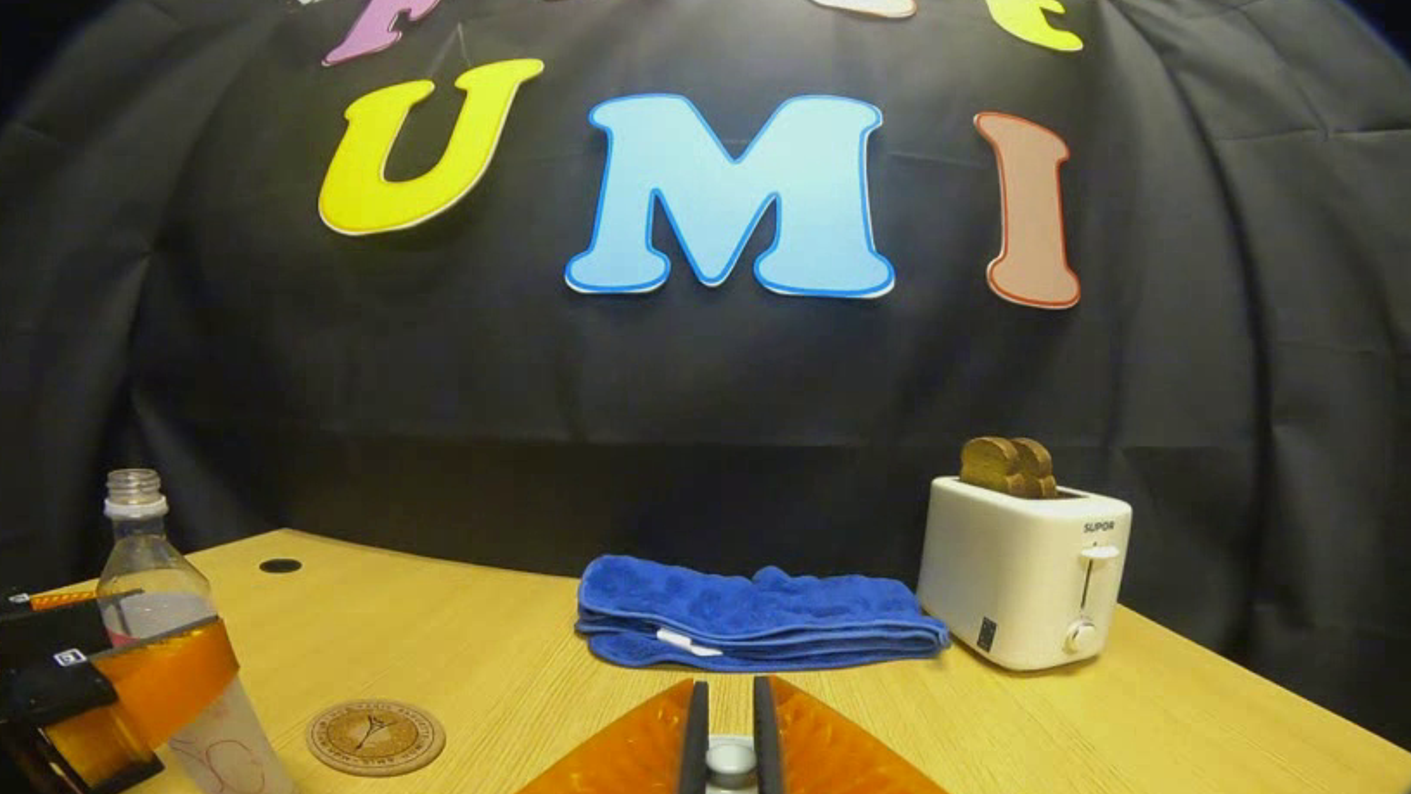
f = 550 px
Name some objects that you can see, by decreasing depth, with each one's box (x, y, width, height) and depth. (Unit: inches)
1. blue letter M: [565, 95, 329, 203], 23.2 in
2. yellow letter U: [320, 59, 223, 176], 22.3 in
3. blue towel: [578, 555, 370, 116], 18.2 in
4. white toaster: [918, 476, 215, 193], 15.2 in
5. round wooden coaster: [308, 699, 136, 78], 9.5 in

